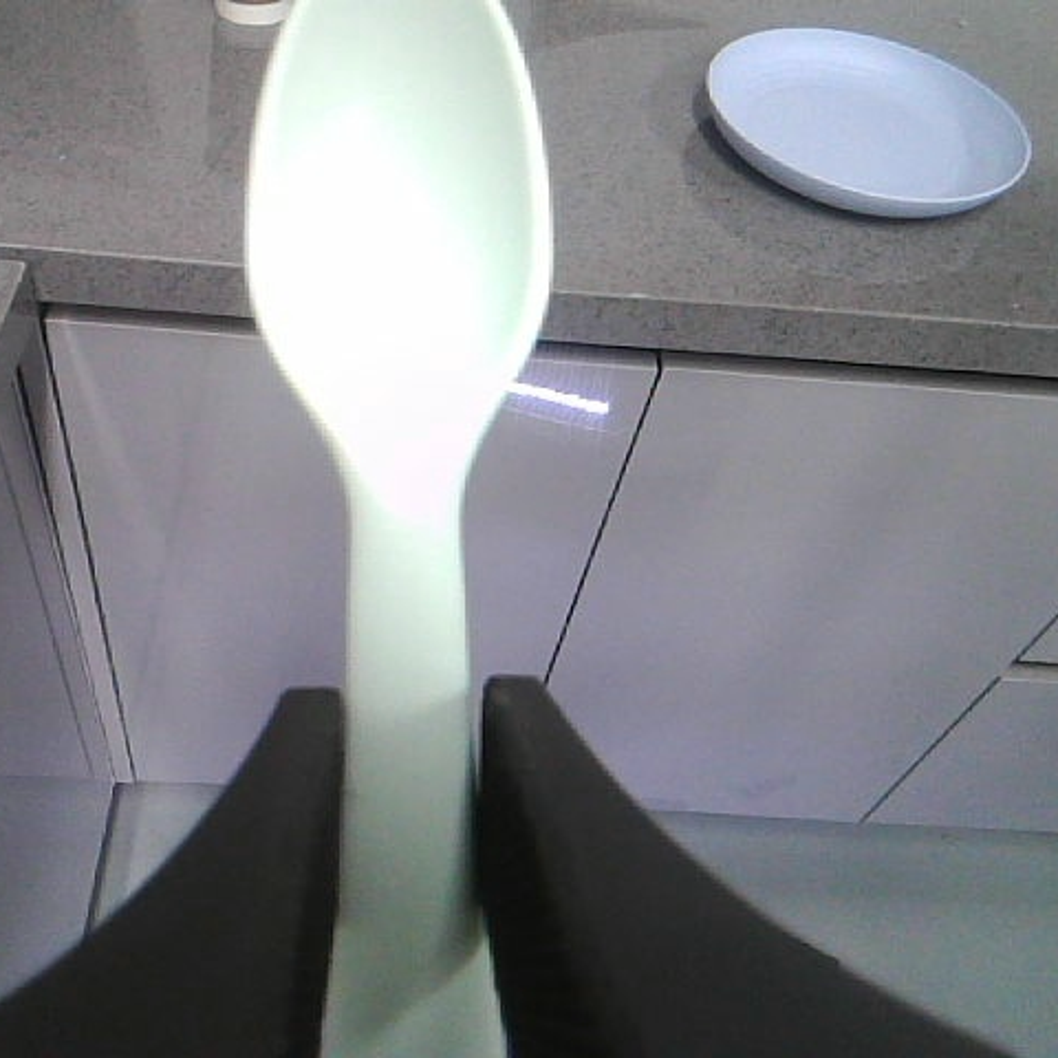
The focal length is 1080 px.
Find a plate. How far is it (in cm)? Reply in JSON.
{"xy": [862, 122], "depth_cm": 81.4}
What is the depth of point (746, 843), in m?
1.34
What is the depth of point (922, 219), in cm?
73.5
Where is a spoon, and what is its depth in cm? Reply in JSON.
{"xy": [397, 236], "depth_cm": 12.9}
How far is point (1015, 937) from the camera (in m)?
1.30
